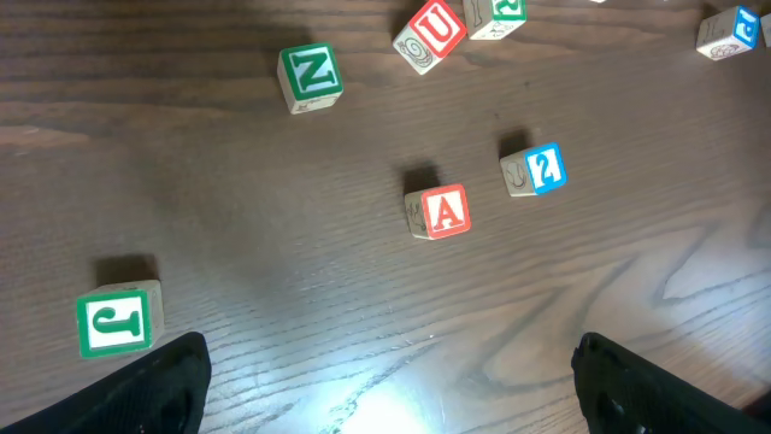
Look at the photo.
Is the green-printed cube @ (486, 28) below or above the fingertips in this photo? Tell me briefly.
The green-printed cube @ (486, 28) appears above the fingertips in the photo.
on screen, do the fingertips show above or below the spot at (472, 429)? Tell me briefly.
In the picture, the fingertips are above the spot at (472, 429).
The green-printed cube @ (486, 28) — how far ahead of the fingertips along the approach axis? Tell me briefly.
Roughly 22.4 cm.
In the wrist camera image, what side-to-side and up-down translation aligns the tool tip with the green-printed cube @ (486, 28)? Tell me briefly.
6.6 cm to the right and 7.1 cm up, roughly.
